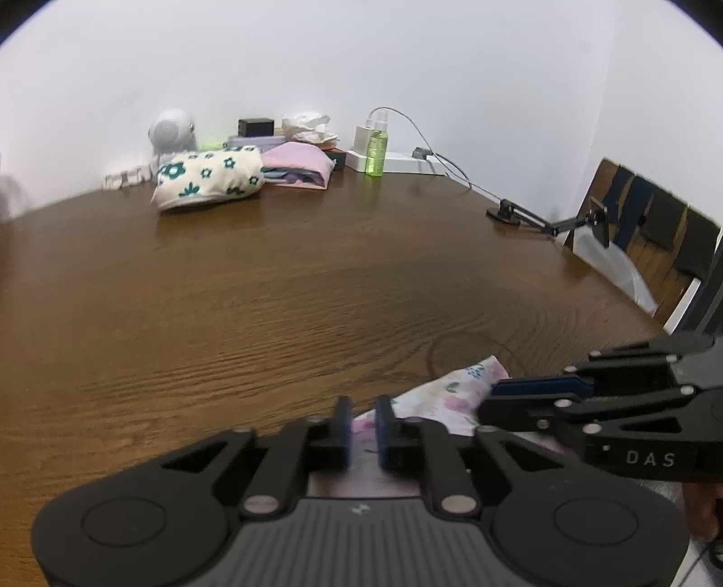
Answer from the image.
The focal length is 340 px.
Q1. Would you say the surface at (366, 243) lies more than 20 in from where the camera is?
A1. No.

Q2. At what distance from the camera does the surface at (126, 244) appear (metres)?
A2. 0.297

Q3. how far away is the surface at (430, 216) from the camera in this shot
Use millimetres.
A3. 440

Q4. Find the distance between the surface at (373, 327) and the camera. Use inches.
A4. 9.4

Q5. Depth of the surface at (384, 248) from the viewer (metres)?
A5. 0.340

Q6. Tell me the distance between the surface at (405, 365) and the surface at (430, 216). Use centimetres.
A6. 29.5

